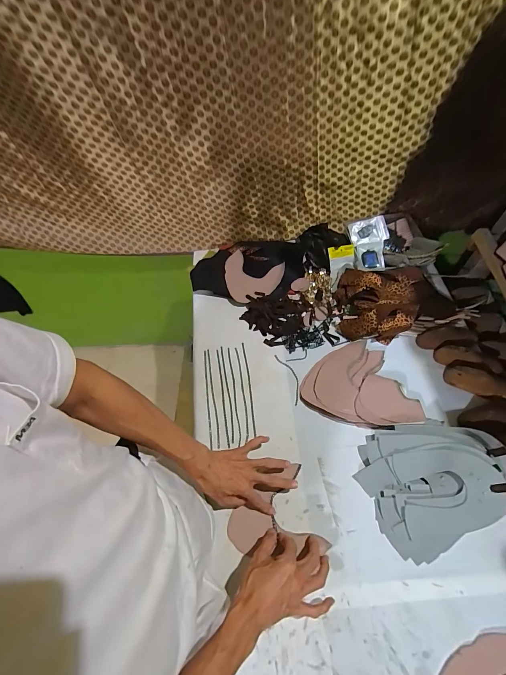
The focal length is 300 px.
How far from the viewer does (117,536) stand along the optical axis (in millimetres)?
267

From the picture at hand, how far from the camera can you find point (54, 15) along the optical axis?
539mm

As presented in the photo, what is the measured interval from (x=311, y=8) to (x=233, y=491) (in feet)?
2.89

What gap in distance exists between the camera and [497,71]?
618mm

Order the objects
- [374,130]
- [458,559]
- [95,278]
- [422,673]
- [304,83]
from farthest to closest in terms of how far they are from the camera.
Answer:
[95,278] → [374,130] → [304,83] → [458,559] → [422,673]

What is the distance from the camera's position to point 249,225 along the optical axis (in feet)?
3.23

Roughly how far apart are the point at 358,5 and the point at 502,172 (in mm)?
563

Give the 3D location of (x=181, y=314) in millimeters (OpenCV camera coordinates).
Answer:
(-352, -114, 1451)

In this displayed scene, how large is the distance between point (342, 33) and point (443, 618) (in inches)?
41.80

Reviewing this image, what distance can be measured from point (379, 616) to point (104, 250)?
118.7cm

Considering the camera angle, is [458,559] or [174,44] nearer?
[458,559]

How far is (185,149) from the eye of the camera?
77.3cm

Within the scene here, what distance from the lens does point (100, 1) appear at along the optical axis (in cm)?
53.5

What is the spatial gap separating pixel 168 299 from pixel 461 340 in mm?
1120

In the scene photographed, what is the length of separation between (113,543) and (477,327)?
93.5 cm

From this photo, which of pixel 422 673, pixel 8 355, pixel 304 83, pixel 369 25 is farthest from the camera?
pixel 304 83

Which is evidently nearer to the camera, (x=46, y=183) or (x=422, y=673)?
(x=422, y=673)

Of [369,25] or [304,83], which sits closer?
[369,25]

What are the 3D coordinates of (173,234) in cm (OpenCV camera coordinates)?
(-27.2, -35.4, 101.6)

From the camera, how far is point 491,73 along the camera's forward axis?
622mm

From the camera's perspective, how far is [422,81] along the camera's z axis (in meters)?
0.64

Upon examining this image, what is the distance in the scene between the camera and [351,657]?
46.2cm

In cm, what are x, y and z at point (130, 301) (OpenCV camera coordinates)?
(-57.0, -16.9, 137.1)
